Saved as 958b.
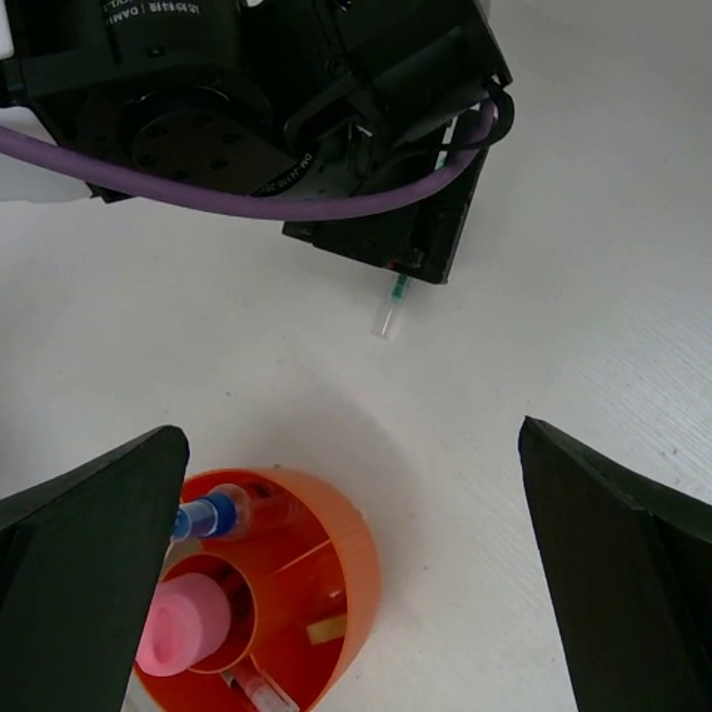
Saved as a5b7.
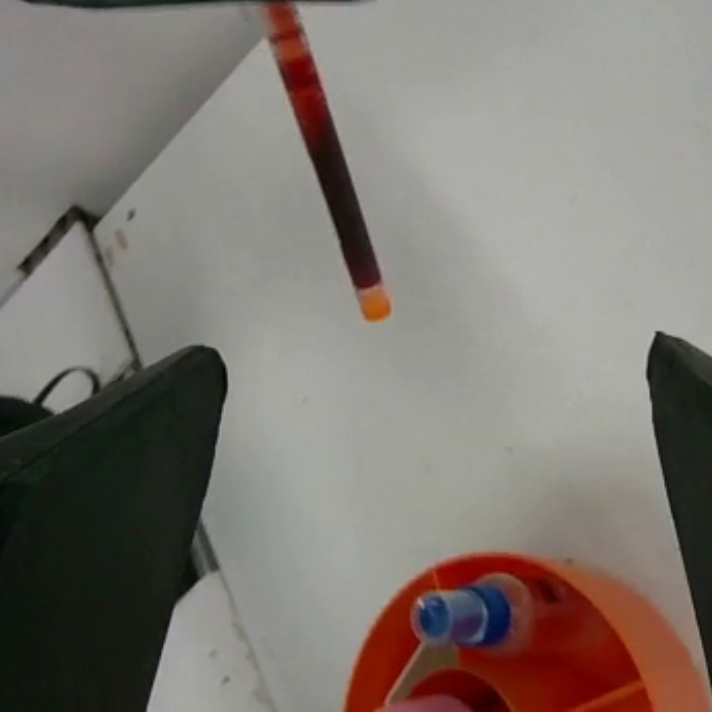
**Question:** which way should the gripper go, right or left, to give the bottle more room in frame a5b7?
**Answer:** left

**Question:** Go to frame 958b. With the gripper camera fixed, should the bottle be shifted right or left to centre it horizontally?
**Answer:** right

